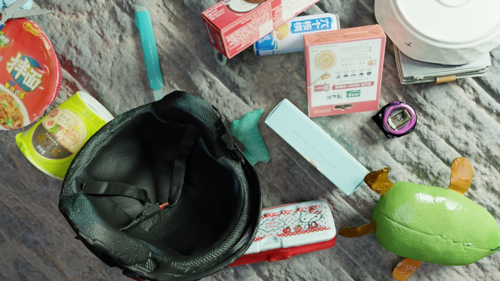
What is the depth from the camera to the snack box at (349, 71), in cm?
55.5
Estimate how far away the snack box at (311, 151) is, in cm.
56.8
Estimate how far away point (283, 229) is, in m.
0.527
